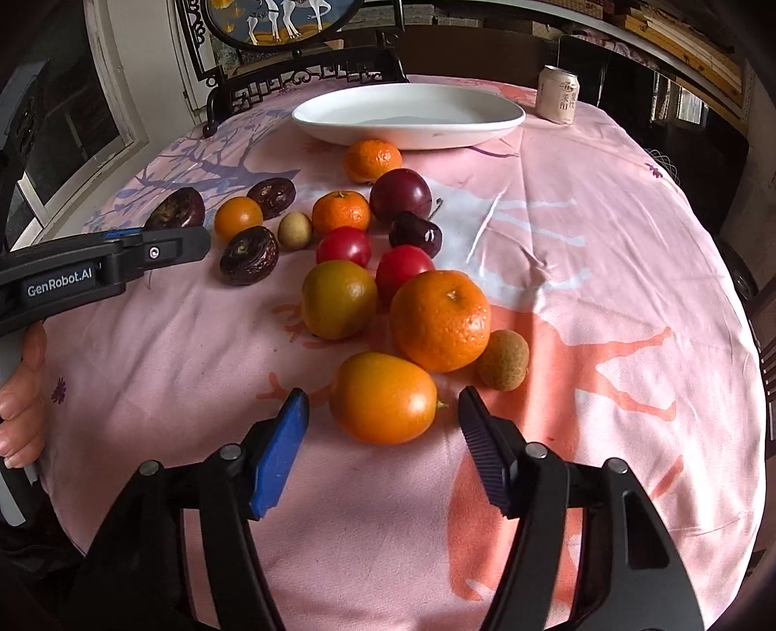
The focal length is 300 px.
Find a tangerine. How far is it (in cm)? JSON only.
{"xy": [440, 314], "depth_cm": 10.4}
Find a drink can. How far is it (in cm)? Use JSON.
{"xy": [551, 101], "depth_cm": 30.1}
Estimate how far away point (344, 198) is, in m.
0.170
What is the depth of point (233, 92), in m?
0.408
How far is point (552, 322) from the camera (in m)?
0.138
